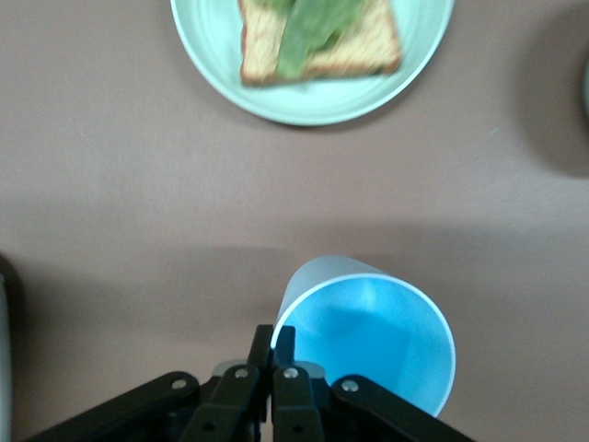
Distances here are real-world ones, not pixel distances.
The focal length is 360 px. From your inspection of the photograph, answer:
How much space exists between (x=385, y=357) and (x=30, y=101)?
319 mm

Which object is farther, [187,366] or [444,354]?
[187,366]

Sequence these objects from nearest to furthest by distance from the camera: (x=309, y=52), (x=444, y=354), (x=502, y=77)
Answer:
(x=444, y=354) → (x=309, y=52) → (x=502, y=77)

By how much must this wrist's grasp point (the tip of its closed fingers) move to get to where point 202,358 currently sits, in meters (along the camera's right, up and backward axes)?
(-0.067, -0.048, -0.128)

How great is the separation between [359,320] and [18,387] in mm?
288

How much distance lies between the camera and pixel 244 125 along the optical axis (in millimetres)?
279

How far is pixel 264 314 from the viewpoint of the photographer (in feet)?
0.95

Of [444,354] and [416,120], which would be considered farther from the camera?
[416,120]

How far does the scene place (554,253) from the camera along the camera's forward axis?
285mm

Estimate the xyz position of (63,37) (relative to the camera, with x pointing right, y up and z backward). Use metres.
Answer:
(-0.182, 0.146, -0.275)

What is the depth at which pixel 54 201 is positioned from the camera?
284 mm

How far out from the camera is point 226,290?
0.29 m

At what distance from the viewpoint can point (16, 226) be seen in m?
0.28

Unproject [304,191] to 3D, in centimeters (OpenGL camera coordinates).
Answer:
(0.5, 2.6, -28.2)

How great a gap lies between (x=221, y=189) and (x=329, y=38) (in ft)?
0.44

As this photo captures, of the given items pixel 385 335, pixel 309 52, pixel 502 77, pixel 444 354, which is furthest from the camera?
pixel 502 77

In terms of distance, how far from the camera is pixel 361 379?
113mm

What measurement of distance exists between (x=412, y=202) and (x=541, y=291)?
129mm

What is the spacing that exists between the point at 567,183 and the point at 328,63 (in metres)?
0.21

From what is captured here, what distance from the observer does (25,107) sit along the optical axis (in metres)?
0.28

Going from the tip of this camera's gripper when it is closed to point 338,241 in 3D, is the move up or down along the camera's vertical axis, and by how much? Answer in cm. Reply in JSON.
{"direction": "up", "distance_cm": 4.9}

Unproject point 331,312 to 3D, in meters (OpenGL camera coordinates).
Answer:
(0.022, -0.057, -0.233)

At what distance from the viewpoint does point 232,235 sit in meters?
0.28

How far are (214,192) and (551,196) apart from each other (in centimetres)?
26.8

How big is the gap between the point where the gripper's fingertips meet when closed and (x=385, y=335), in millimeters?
69

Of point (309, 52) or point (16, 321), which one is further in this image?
point (16, 321)

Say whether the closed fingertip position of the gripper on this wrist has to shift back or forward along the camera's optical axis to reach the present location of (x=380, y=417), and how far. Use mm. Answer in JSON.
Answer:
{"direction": "back", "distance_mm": 69}
